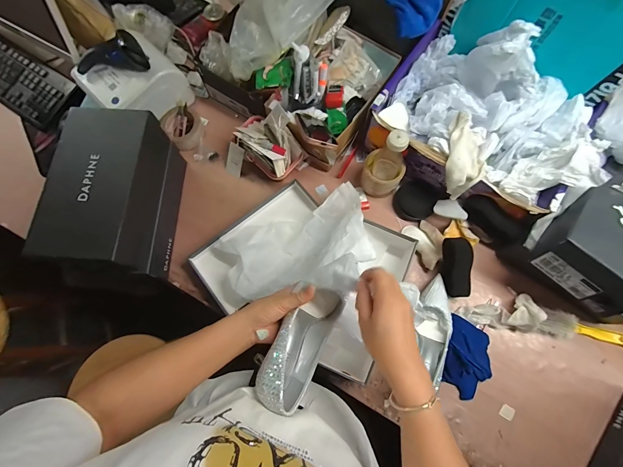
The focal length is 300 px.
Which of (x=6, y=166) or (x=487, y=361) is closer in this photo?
(x=487, y=361)

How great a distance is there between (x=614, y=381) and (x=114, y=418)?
2.897 ft

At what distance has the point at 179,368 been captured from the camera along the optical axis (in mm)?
379

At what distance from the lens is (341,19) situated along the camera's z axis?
0.710 metres

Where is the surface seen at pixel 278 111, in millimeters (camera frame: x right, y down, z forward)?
(-70, -264, 654)

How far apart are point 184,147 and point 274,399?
2.076ft

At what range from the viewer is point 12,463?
8.62 inches

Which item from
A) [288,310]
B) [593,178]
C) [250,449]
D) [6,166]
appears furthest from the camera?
[6,166]

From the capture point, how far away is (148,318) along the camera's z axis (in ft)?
4.447

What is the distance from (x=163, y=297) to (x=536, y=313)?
1.361 m

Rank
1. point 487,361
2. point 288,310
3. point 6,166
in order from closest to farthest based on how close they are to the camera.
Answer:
1. point 288,310
2. point 487,361
3. point 6,166

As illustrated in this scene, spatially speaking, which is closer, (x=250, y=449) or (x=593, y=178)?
(x=250, y=449)

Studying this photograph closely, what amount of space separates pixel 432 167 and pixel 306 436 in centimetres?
54.9

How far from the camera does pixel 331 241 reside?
59.6cm

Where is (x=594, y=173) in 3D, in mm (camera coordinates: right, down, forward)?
(501, -106, 538)

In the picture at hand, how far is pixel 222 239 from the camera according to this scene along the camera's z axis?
0.675 metres

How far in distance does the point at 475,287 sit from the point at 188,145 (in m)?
0.758

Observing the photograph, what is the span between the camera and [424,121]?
636mm

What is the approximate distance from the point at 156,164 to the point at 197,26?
522 millimetres

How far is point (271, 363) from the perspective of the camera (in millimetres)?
391

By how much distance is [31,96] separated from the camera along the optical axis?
31.08 inches

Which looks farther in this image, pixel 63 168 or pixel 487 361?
pixel 487 361

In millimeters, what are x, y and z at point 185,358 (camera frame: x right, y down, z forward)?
(-161, 160, 388)
